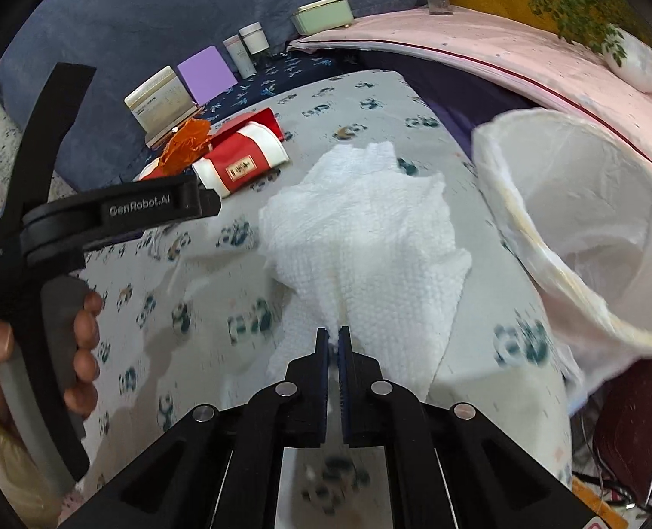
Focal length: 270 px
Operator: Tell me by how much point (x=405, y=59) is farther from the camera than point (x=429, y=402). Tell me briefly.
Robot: Point (x=405, y=59) is farther from the camera than point (x=429, y=402) by 40.0cm.
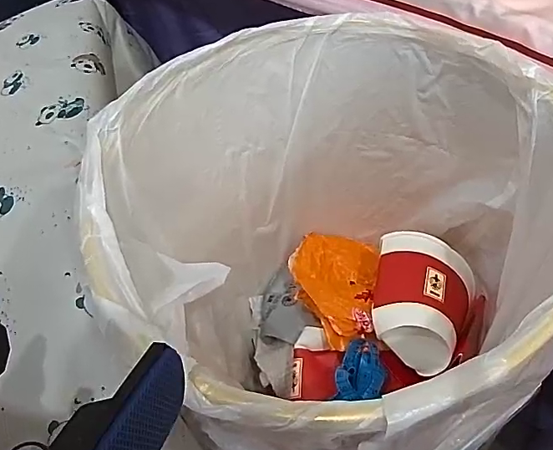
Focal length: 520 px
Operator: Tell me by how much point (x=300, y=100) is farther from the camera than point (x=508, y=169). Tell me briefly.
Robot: Point (x=300, y=100) is farther from the camera than point (x=508, y=169) by 5.5cm.
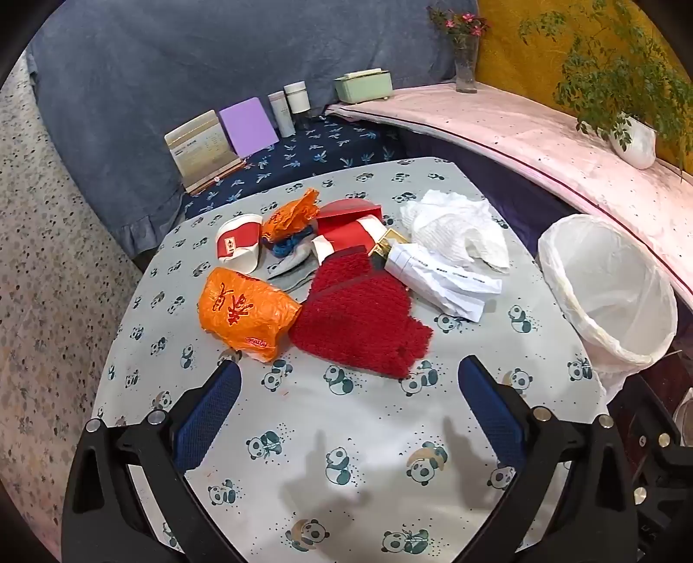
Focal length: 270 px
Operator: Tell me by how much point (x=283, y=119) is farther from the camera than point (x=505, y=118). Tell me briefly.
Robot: Point (x=283, y=119) is farther from the camera than point (x=505, y=118) by 30.0cm.
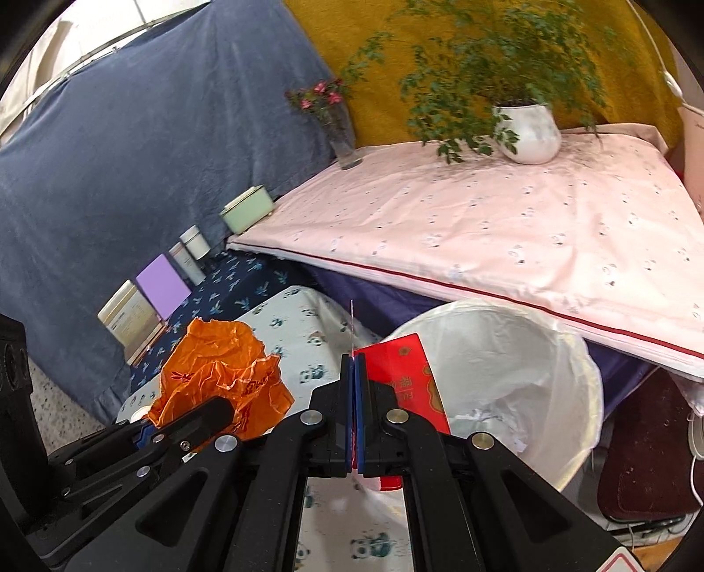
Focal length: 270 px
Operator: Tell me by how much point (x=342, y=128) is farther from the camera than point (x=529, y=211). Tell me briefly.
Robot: Point (x=342, y=128) is farther from the camera than point (x=529, y=211) by 62.1cm.
